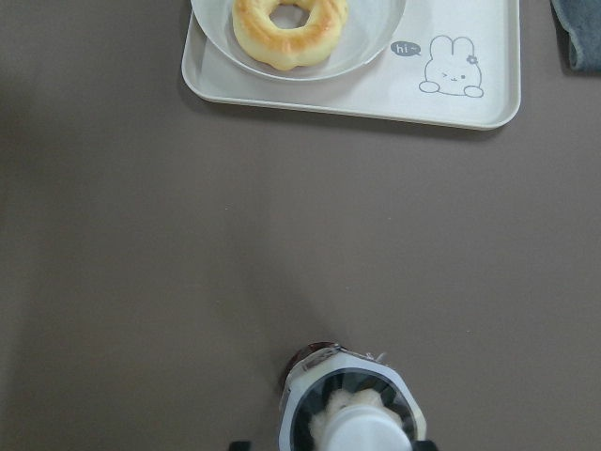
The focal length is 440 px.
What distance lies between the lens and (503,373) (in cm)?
34.6

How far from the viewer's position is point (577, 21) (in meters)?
0.415

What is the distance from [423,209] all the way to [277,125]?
14.8 cm

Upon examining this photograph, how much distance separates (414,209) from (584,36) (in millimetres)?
239

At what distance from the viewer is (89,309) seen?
1.153 ft

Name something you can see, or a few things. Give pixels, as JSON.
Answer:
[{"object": "bottle", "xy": [347, 413]}]

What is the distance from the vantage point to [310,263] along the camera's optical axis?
14.32 inches

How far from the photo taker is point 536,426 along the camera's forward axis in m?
0.337

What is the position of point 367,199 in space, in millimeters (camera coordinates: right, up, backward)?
(58, 25, -378)

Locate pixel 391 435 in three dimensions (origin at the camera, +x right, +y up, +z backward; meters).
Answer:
(0.035, -0.080, -0.168)

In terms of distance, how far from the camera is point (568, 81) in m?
0.409

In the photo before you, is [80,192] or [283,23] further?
[283,23]

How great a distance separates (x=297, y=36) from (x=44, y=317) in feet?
1.027

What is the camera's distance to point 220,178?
0.379 m

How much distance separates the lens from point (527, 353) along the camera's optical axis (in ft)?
1.147

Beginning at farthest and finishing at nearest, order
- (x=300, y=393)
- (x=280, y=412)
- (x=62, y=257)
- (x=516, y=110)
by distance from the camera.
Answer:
(x=516, y=110) > (x=62, y=257) > (x=280, y=412) > (x=300, y=393)

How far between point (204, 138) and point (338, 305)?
0.613 ft
